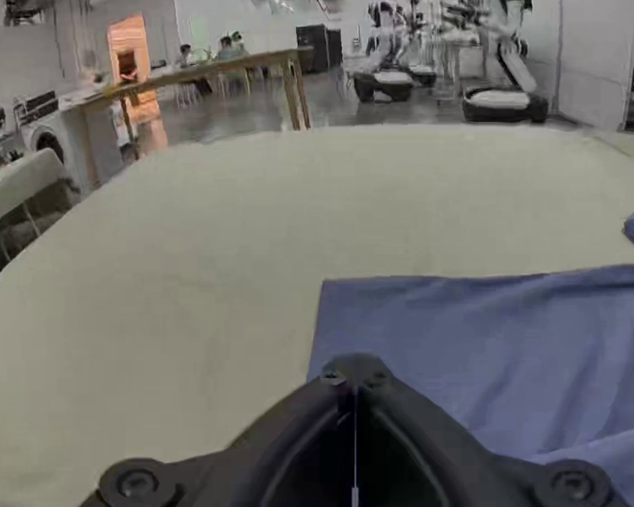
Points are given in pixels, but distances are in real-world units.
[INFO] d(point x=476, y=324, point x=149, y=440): 31.6 cm.
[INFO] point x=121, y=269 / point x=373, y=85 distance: 349.3 cm.
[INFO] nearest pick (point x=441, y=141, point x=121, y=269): Point x=121, y=269.
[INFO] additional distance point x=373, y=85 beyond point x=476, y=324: 291.8 cm.
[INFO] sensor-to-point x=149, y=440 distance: 22.2 cm.
